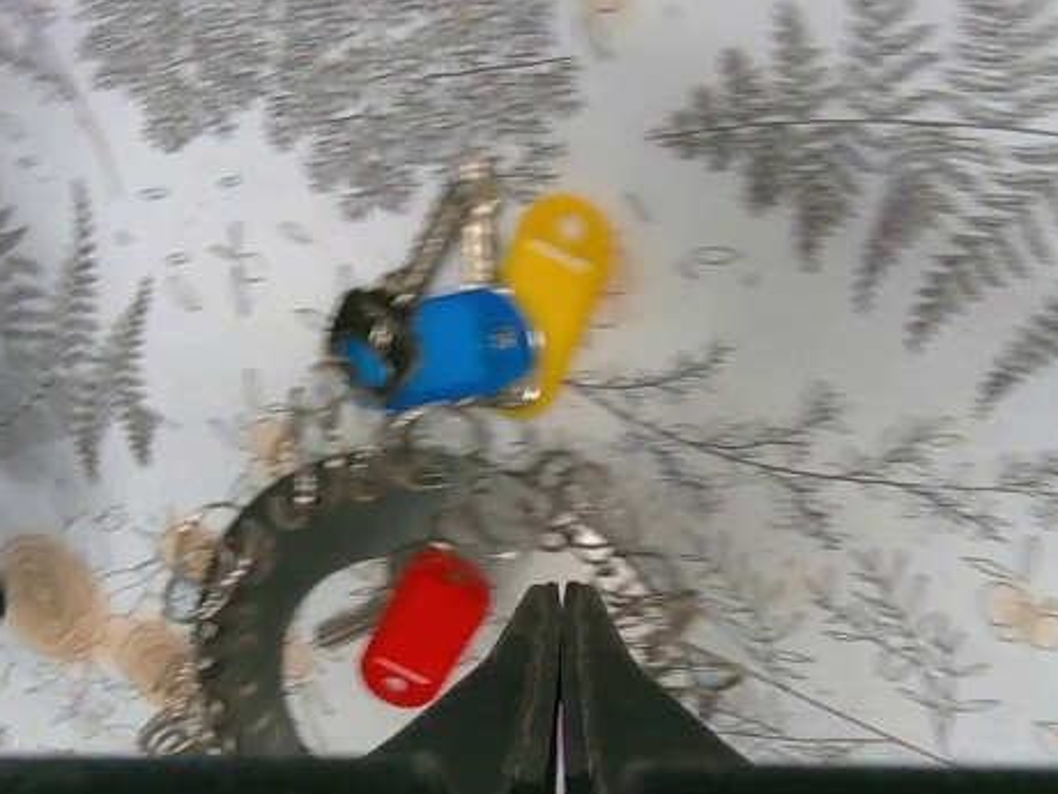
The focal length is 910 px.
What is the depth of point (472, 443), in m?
0.21
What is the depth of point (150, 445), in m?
0.23
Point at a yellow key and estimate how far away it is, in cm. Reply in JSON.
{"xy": [557, 265], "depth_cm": 18.7}
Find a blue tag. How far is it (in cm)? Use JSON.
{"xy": [474, 350], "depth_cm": 19.2}
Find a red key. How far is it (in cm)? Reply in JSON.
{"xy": [435, 611], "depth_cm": 21.5}
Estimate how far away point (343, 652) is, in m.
0.23
